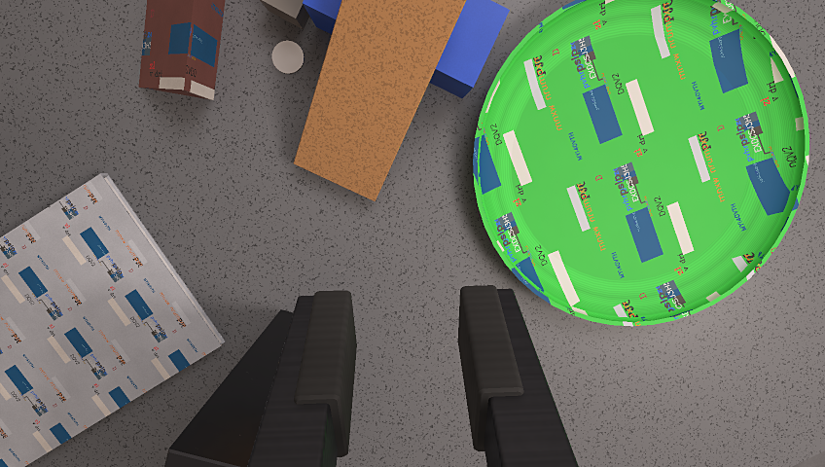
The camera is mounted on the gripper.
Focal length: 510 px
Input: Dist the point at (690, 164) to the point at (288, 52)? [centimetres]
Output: 29
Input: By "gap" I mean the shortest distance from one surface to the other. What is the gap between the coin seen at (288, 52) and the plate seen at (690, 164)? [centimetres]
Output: 13
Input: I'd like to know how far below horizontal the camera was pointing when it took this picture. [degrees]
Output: 82
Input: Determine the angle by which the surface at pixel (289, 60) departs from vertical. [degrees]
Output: 90
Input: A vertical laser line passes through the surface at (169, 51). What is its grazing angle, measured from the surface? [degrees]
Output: 46
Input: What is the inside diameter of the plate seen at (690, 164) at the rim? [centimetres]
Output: 23
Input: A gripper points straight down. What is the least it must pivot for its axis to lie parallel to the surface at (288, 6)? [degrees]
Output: 89
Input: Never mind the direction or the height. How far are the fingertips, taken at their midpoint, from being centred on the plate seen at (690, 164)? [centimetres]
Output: 17
